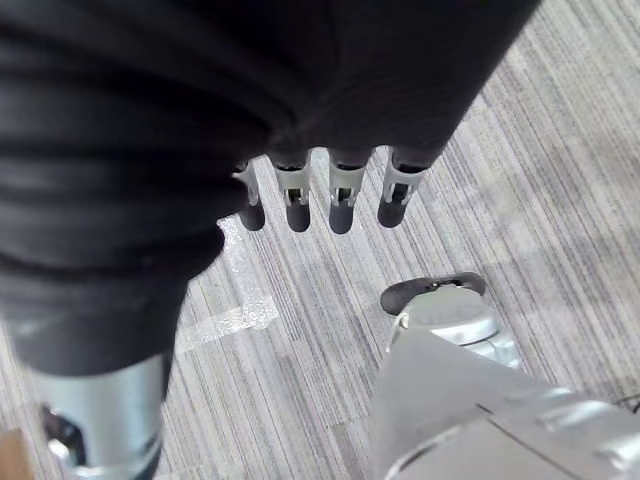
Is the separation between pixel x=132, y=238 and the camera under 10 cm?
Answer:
Yes
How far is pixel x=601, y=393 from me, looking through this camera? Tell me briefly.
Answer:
Approximately 53.7 cm.
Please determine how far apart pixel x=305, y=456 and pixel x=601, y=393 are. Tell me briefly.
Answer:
Close to 55.9 cm.
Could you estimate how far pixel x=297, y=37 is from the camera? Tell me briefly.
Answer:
Roughly 5.1 cm from the viewpoint.
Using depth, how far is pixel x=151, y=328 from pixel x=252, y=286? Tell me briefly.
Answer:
About 64.9 cm, straight-line.
